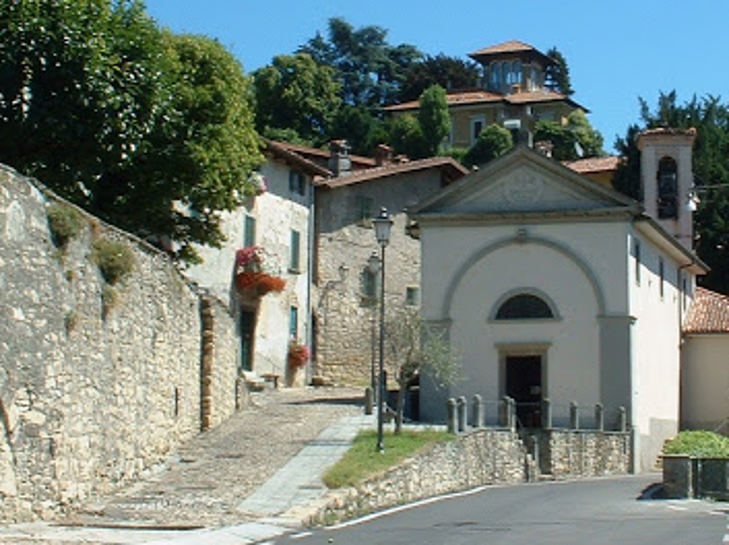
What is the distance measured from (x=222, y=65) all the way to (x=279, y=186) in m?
16.8

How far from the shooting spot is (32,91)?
2735 centimetres

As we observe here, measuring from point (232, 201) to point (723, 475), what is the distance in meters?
13.1

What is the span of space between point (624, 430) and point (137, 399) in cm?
2307

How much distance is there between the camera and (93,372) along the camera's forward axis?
2145 centimetres

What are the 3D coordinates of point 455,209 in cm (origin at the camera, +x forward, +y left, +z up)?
(4596, -295, 204)

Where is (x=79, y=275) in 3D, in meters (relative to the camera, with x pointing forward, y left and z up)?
(20.96, 4.14, -0.04)

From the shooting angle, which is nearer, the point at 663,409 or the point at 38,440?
the point at 38,440

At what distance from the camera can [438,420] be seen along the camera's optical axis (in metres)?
43.7

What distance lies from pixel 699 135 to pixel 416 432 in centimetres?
3970

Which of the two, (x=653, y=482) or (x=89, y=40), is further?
(x=653, y=482)

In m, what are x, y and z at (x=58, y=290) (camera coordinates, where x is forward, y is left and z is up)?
(20.18, 4.27, -0.24)

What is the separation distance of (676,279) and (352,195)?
43.1 feet

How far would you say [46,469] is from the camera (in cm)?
1943

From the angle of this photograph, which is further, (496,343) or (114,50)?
(496,343)

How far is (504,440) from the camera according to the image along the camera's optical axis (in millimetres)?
35956

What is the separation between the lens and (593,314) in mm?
44108

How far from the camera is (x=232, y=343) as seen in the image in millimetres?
31833

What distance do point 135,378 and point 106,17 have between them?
8.91 m

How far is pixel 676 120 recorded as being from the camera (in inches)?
2830

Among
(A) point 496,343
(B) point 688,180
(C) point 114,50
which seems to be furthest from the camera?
(B) point 688,180

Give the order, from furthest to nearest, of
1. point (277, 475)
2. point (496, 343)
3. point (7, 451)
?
1. point (496, 343)
2. point (277, 475)
3. point (7, 451)

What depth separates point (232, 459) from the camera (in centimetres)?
2595
